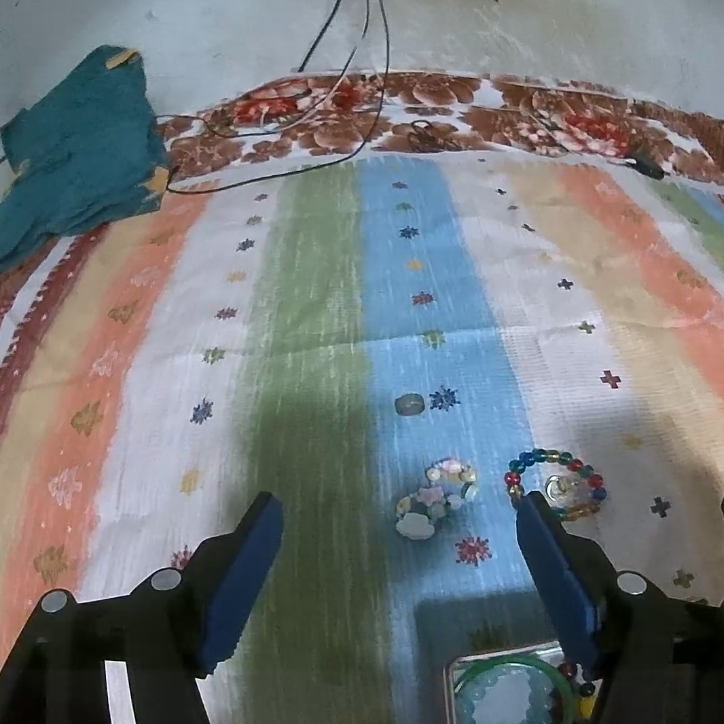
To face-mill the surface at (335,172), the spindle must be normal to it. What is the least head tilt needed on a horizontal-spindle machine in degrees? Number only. 90
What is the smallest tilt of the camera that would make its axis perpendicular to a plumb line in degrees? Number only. 49
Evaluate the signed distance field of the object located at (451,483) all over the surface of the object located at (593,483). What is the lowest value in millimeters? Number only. 21
